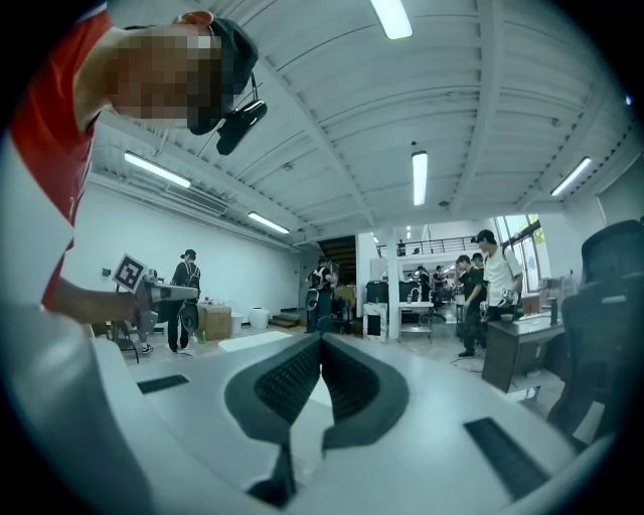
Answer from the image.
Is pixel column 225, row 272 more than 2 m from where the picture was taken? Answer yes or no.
Yes.
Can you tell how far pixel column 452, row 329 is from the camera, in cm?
I'd estimate 266.2 cm.
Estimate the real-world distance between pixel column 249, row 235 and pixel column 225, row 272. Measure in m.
~1.166 m
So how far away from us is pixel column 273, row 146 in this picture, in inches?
It's about 68.3 in away.
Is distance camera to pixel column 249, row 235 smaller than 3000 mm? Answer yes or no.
No.
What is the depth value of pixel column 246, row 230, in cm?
Approximately 379.5 cm.
